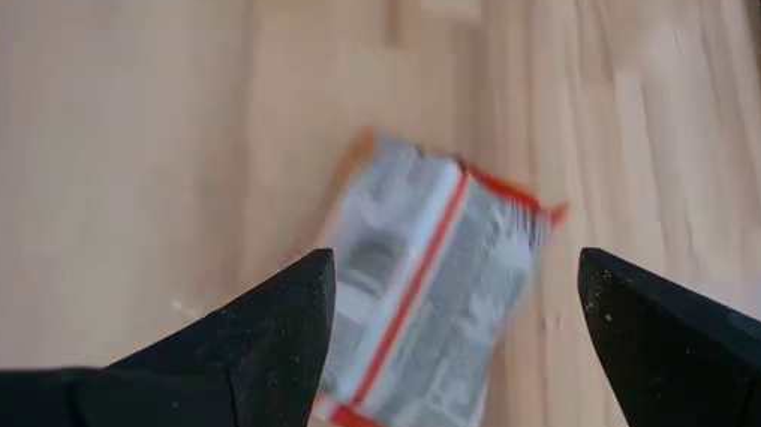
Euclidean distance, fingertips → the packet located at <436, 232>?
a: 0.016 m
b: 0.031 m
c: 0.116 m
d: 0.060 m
c: 0.116 m
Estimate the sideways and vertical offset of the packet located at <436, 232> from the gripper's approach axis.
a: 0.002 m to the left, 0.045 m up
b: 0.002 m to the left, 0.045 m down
b: 0.002 m to the left, 0.045 m down
